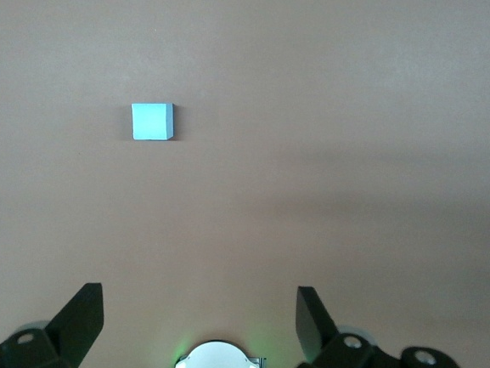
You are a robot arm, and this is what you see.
<question>For the fingers to point straight at the blue block, how much horizontal and vertical travel is needed in cm? Use signs: + is right and down.</question>
<answer>-10.4, -13.3</answer>
<question>Give me the depth of the blue block. [cm]</question>
<answer>55.2</answer>
